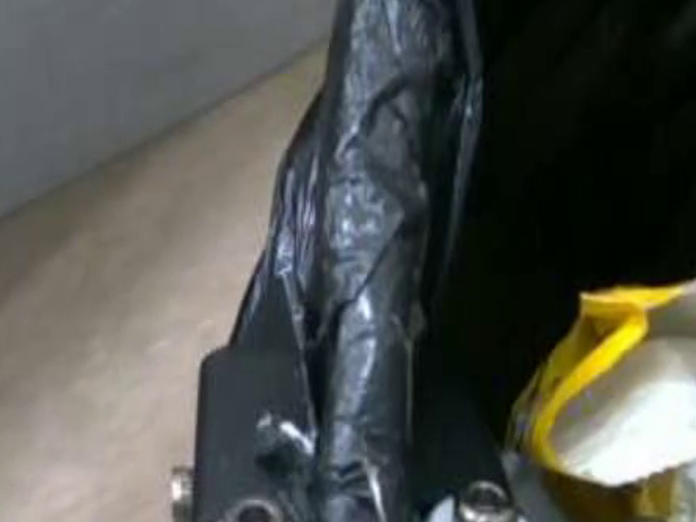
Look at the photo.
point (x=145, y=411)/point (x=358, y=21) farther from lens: point (x=145, y=411)
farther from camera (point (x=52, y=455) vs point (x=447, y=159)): point (x=52, y=455)
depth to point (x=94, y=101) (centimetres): 51.8
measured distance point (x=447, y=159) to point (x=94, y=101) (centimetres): 43.4
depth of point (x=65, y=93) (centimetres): 49.8
